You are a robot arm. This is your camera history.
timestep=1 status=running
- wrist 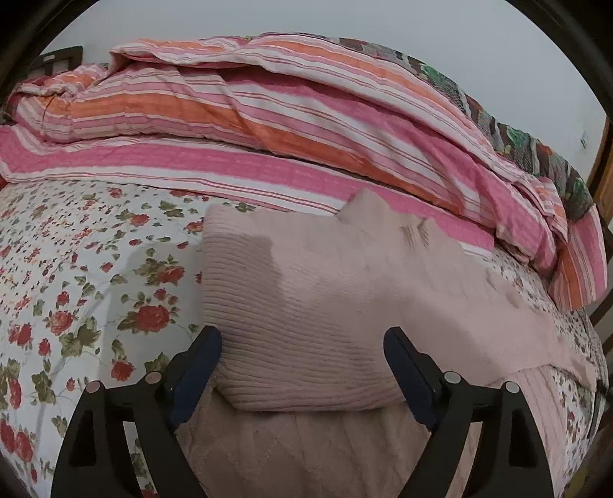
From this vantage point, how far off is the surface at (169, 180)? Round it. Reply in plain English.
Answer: I'd say 9 inches.
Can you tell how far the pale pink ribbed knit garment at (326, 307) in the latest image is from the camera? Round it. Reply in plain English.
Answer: Maybe 6 inches.
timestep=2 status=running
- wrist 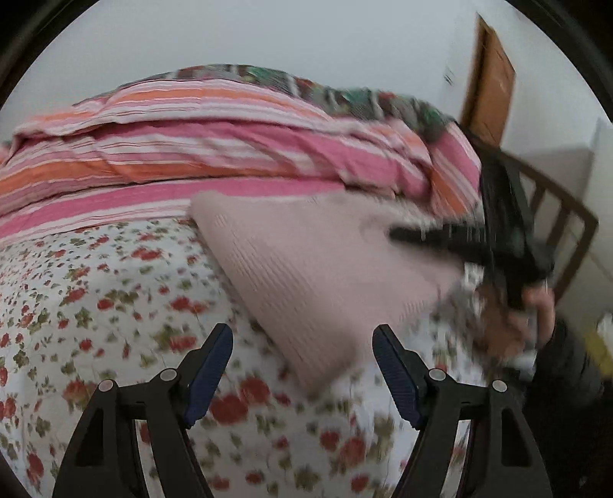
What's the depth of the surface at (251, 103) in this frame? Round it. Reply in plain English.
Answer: 14 inches or so.
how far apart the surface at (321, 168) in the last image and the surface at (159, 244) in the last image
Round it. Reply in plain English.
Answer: Roughly 14 inches in a straight line.
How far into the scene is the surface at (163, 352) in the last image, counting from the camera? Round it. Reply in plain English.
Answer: 6 inches or so.
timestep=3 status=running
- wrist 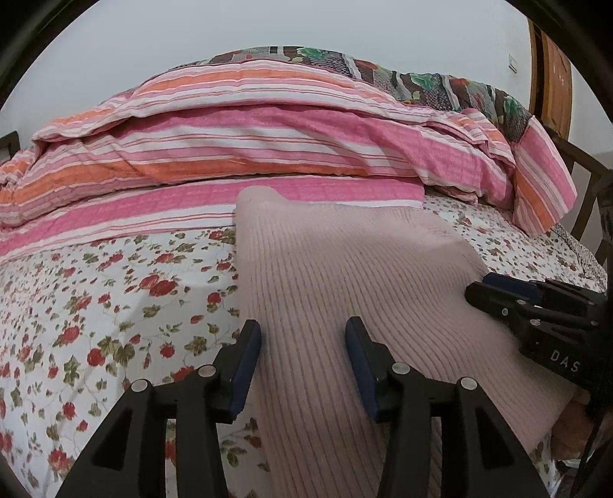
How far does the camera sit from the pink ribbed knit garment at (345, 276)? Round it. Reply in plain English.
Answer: 6 inches, roughly.
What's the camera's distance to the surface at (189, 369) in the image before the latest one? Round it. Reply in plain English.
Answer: 3 inches from the camera.
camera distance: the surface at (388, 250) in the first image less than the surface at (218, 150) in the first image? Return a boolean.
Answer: True
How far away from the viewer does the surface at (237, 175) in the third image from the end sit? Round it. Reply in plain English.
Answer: Somewhere near 10 inches.
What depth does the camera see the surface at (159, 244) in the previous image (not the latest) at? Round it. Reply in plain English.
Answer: I'd estimate 10 inches.
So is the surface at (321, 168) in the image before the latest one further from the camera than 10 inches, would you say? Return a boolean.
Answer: True
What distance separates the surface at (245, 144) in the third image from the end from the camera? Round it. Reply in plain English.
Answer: 11 inches or so.
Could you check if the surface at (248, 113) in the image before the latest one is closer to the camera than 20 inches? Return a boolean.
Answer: True
